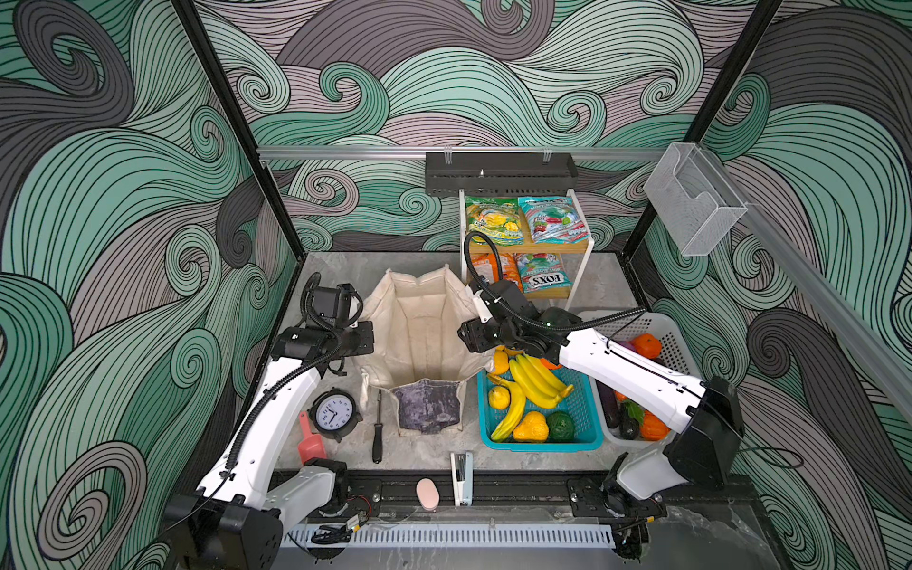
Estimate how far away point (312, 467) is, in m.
0.65
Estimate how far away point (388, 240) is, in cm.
122.4
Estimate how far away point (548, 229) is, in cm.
77.5
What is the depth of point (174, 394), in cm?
71.5
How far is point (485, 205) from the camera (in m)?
0.82
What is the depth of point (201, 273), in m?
0.79
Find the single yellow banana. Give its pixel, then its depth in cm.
(517, 402), 83.2 cm
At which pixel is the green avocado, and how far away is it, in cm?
(560, 424), 80.2 cm
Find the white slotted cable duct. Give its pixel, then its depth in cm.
(596, 536), 71.3 cm
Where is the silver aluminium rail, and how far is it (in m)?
(509, 150), 0.964 m
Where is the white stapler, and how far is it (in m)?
(462, 463), 0.773 m
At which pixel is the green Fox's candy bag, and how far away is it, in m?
(539, 271), 0.927 m
